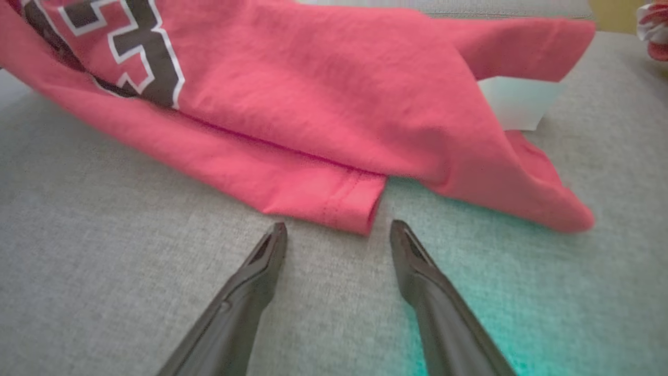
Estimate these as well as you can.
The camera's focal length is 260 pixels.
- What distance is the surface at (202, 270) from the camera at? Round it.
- 10 centimeters
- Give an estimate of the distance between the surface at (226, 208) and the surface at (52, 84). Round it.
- 11 centimeters
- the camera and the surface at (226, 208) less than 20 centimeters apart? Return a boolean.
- true
